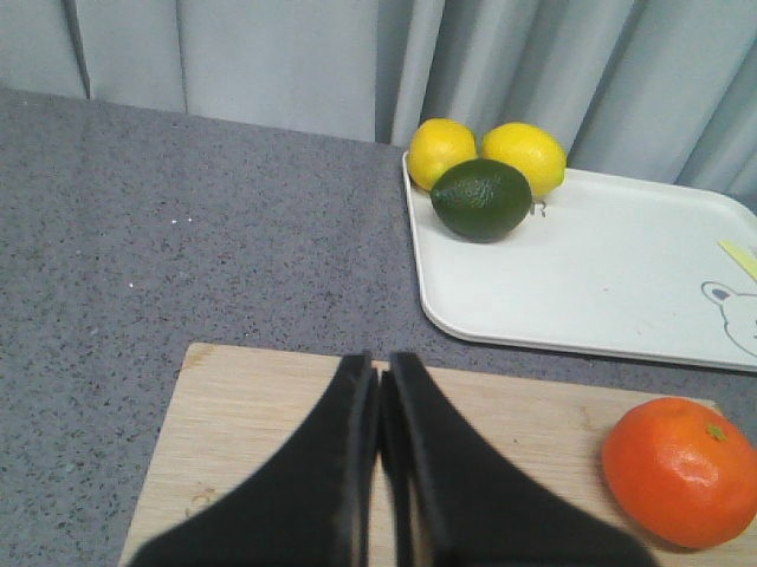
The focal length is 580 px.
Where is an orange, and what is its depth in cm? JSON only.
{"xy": [679, 466], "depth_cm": 27.0}
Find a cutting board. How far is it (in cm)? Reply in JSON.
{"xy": [240, 401], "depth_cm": 30.5}
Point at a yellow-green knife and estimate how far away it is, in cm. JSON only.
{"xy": [737, 253], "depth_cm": 56.2}
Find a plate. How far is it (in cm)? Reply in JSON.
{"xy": [616, 268], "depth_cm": 50.2}
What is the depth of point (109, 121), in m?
0.53
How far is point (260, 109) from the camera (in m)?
0.58
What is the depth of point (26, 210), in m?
0.41
